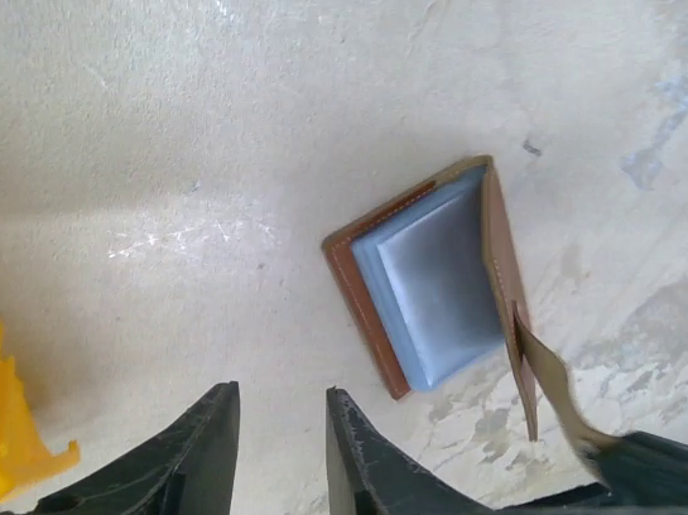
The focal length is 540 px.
the brown card holder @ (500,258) from gripper fingertips	11.9 cm
